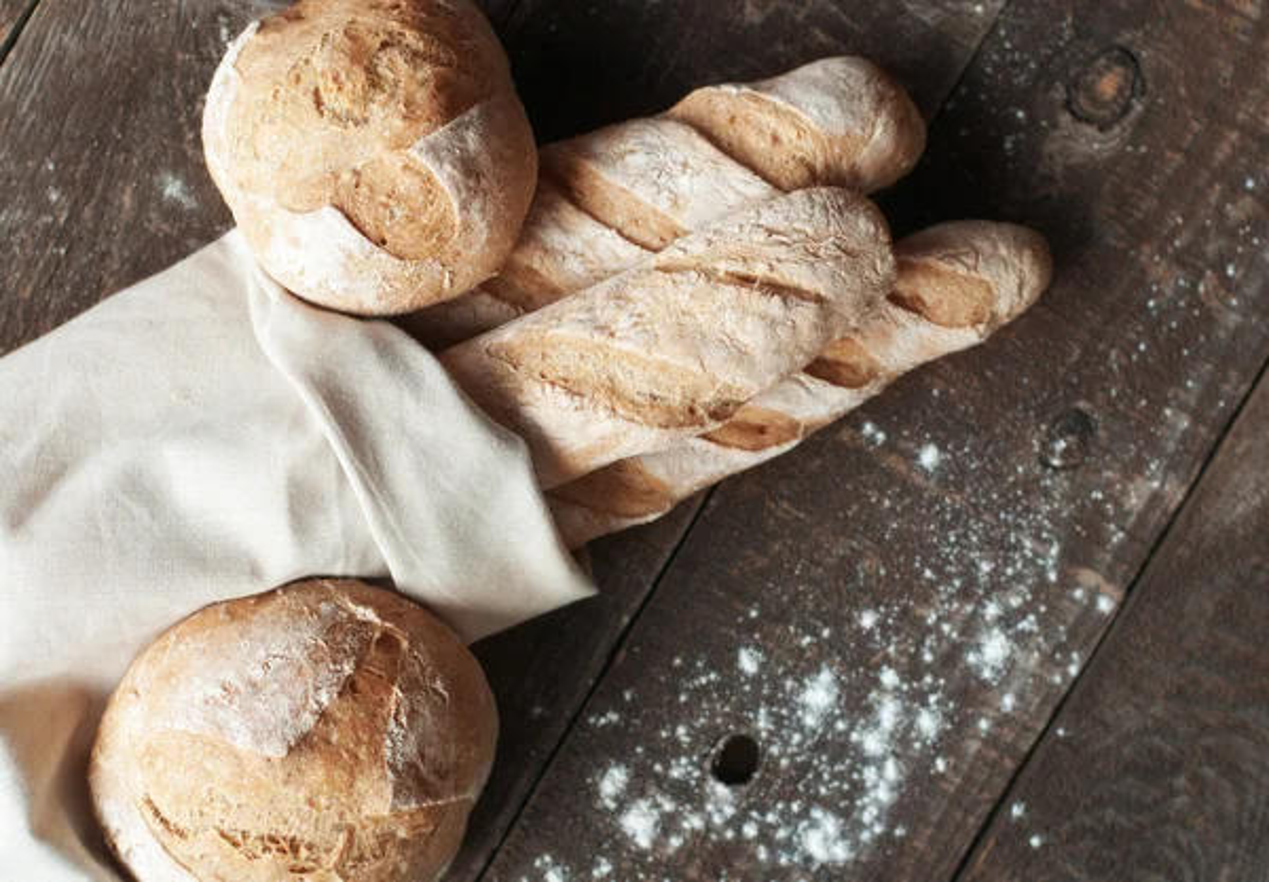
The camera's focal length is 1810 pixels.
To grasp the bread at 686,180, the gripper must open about 2 inches.
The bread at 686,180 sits 32 inches from the camera.
